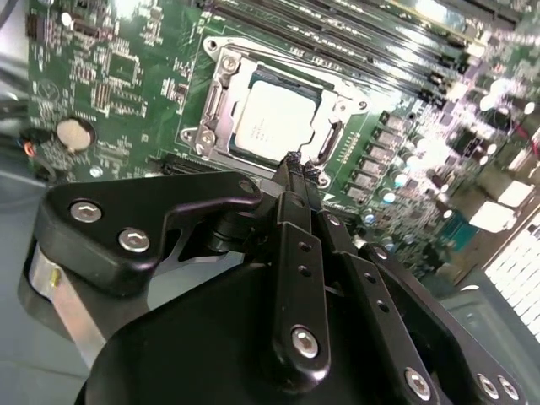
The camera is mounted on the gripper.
The distance between the lens and pixel <438, 188> is 222 mm.
Seen from the camera, of pixel <526, 316> and pixel <254, 212> the further one is pixel <526, 316>.
How much farther pixel <285, 91> is than pixel <27, 297> from the camera: 109 mm.
The Euclidean distance from pixel <48, 132> to pixel <254, 212> measures 172 mm.
